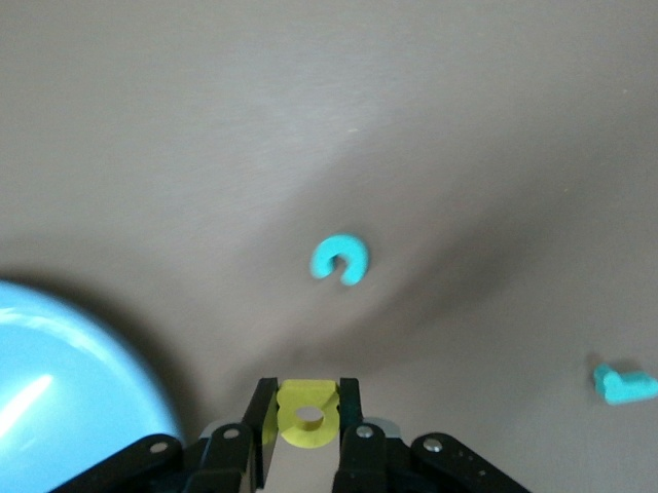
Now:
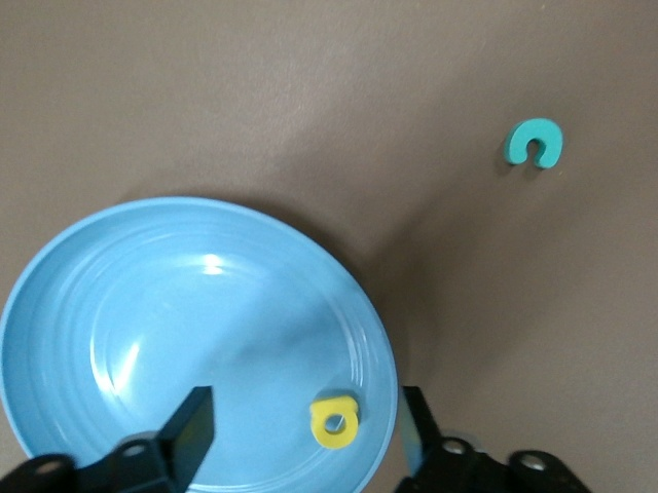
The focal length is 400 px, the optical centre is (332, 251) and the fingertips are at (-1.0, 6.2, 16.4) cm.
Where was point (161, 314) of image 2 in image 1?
out of view
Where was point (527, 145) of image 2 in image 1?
[332, 260]
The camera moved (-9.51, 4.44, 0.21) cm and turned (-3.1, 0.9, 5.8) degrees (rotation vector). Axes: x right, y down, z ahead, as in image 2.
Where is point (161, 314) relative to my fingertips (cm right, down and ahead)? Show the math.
Same point in image 1: out of view, so can't triangulate
Estimated depth ≈ 20.9 cm
Right of the camera = (x - centre x) · depth / focal length = (161 - 332) · 20.9 / 400 = -8.9 cm
Down from the camera = (y - centre y) · depth / focal length = (314 - 251) · 20.9 / 400 = 3.3 cm
From the fingertips = (right, down, depth) - fingertips = (-8.9, 3.3, 20.9) - (-1.0, 6.2, 16.4) = (-7.9, -2.9, 4.5) cm
If I closed now, would that point be between the fingertips? no
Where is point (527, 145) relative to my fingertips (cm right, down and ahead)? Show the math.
Same point in image 1: (332, 260)
Lens distortion: small
With the camera's turn undone = (332, 260) rotated by (3.1, -0.9, -5.8) degrees = (326, 239)
Parallax in x = 326 - 527 = -201 px
Pixels from centre = 326 - 332 = -6 px
Depth = (focal length · move right - pixels from centre · move ahead) / parallax = (400 · (-9.51) - (-6) · 0.21) / (-201) = (-3804 - (-1.26)) / (-201) = -3802.74 / (-201) = 18.9 cm
Right of the camera = (x - centre x) · depth / focal length = (527 - 332) · 18.9 / 400 = 9.2 cm
Down from the camera = (y - centre y) · depth / focal length = (145 - 251) · 18.9 / 400 = -5.0 cm
From the fingertips = (right, down, depth) - fingertips = (9.2, -5.0, 18.9) - (-1.0, 6.2, 16.4) = (10.2, -11.2, 2.5) cm
If I closed now, would that point be between the fingertips? no
